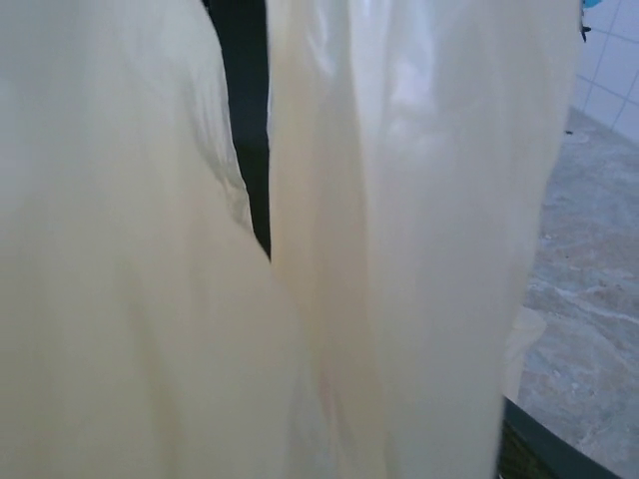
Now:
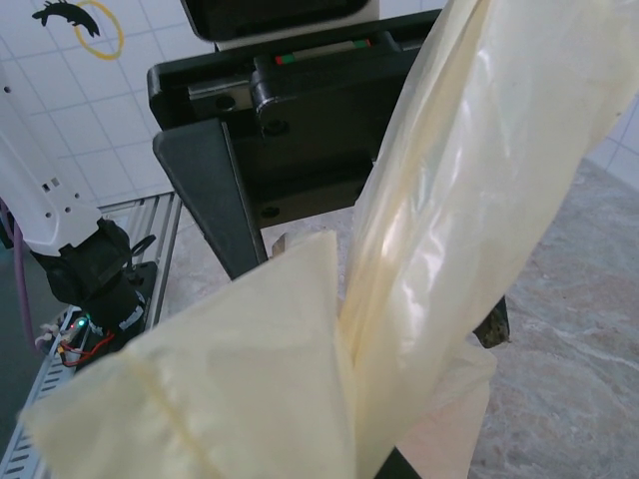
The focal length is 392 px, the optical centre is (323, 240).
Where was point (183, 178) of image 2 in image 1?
moved
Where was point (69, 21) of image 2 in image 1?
out of view
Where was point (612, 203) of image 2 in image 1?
[618, 160]
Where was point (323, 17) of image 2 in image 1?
moved
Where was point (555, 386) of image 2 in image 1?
[556, 344]
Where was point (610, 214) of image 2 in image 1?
[615, 171]
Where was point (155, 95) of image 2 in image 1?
moved
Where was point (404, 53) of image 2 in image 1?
moved
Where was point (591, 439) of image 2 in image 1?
[592, 395]
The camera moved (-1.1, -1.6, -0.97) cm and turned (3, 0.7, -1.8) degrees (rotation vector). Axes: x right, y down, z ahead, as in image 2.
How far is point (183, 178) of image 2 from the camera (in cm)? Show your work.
In image 1: it moved, so can't triangulate
Estimated depth ≈ 10.4 cm
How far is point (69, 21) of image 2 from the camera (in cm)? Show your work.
In image 1: out of view, so can't triangulate
Estimated depth ≈ 57.2 cm
